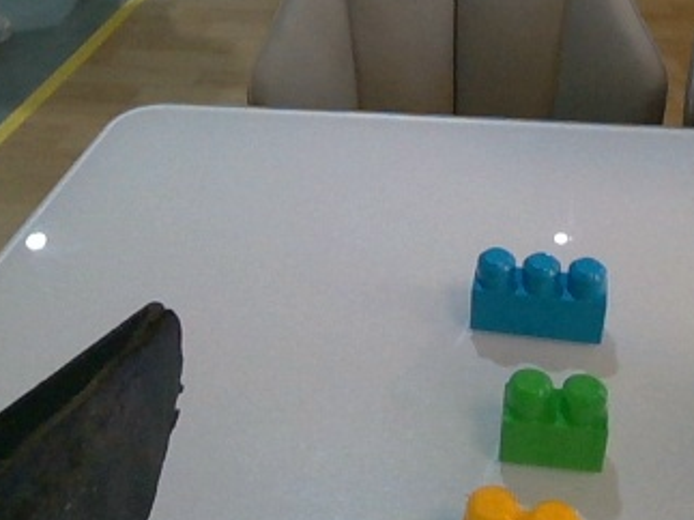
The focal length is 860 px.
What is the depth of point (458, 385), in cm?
58.0
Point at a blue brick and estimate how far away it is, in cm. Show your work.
Location: (533, 299)
Edge pixels: (473, 287), (605, 303)
Size in pixels = sqrt((605 - 473)**2 + (303 - 287)**2) = 133 px
Actual size ~ 9.2 cm
Depth = focal length * actual size / size in pixels = 860 * 9.2 / 133 = 59.5 cm
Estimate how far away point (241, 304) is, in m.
0.654
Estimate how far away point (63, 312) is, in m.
0.644
